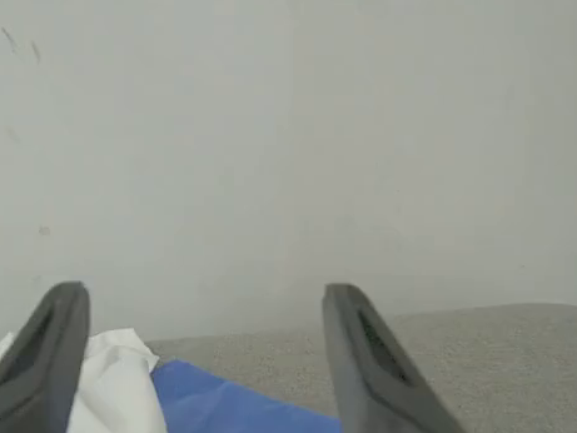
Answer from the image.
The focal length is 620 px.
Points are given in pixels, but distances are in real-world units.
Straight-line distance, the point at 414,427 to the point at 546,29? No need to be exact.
Around 51 cm.

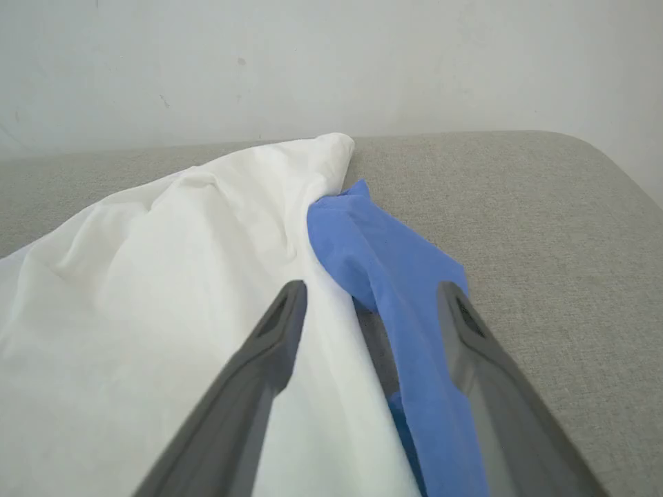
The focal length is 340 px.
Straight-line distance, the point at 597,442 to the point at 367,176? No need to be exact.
Around 26 cm.

